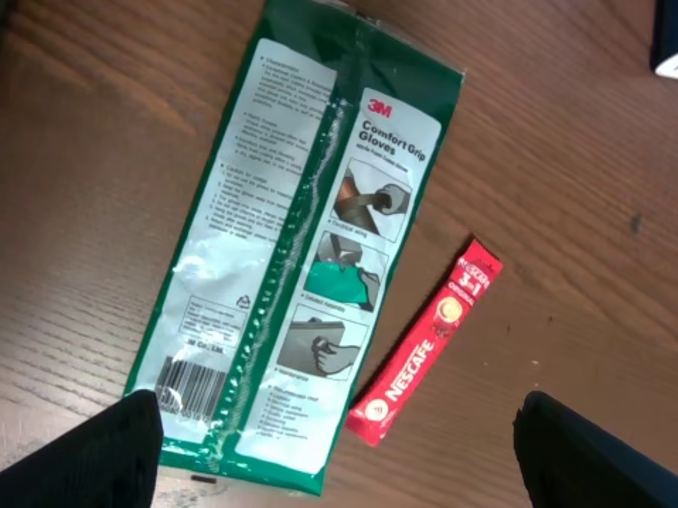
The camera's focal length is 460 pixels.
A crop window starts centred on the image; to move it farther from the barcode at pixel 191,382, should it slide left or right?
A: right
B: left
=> A
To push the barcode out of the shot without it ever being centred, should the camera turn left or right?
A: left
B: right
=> B
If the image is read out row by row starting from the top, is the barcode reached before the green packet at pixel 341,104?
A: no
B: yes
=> A
